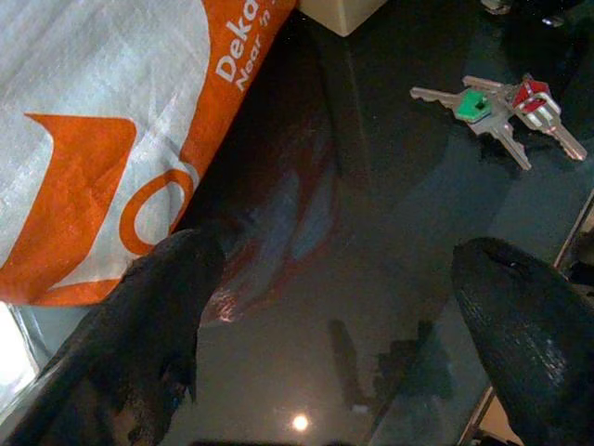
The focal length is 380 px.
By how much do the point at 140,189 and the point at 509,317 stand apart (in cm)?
18.5

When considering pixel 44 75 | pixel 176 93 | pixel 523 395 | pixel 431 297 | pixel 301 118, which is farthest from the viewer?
pixel 301 118

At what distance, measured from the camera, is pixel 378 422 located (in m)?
0.210

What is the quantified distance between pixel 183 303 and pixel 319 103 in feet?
0.734

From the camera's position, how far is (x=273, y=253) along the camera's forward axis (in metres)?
0.251

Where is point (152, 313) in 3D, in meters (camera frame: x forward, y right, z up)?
(0.067, -0.027, -0.016)

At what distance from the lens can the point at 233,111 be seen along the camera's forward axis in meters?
0.250

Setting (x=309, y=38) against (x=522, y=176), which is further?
(x=309, y=38)

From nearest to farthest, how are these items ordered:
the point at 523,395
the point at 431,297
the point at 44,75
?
1. the point at 523,395
2. the point at 44,75
3. the point at 431,297

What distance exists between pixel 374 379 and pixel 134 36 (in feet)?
0.712

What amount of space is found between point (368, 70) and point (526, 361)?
0.242 m

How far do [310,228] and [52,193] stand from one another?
0.476 feet

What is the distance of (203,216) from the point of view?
0.269 meters

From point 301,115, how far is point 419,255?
129 millimetres

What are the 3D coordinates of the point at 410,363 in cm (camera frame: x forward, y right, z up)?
(21.4, 6.3, -8.1)

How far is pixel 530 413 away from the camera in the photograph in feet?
0.229

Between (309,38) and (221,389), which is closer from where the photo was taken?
(221,389)

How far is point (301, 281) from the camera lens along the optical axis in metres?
0.242

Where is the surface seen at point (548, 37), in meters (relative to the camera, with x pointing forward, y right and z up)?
(0.243, 0.162, 0.121)

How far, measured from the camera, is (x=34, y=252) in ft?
0.592

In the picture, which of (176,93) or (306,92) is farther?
(306,92)

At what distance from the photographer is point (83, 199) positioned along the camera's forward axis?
182 millimetres

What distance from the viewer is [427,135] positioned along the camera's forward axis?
0.245m
